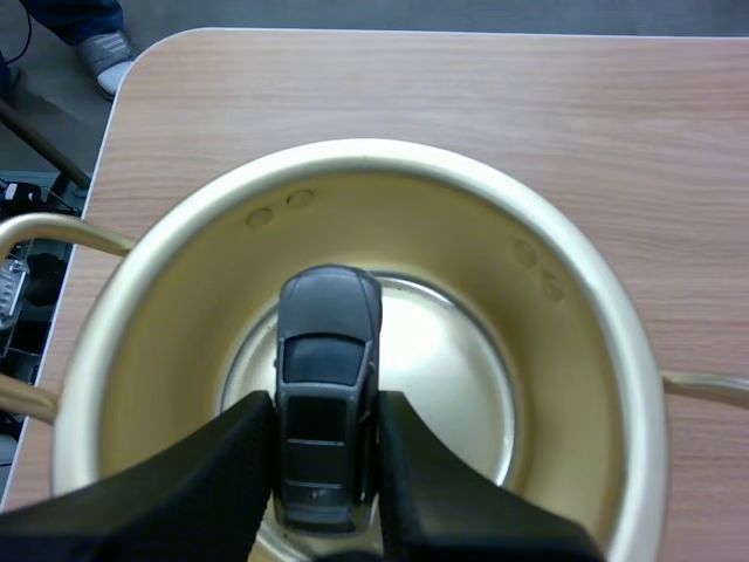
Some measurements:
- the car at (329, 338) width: 2.3 centimetres
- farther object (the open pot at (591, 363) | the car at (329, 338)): the open pot
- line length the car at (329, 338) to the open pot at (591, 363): 7.9 centimetres
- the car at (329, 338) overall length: 6.5 centimetres
